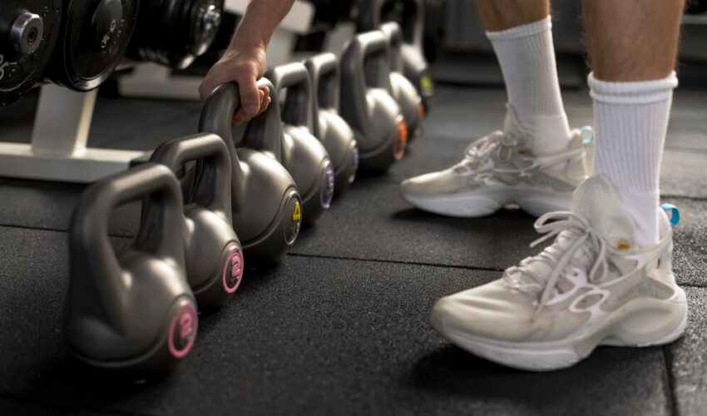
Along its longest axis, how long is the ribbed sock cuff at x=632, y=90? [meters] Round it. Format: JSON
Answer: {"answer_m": 0.1}
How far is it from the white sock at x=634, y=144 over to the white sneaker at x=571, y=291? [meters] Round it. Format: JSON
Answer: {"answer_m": 0.2}
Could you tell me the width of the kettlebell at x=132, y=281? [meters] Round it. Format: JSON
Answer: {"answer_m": 0.1}
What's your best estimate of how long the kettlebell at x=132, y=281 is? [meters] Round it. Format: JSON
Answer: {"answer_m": 0.2}
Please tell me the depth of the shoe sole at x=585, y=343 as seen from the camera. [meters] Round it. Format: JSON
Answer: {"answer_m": 1.4}
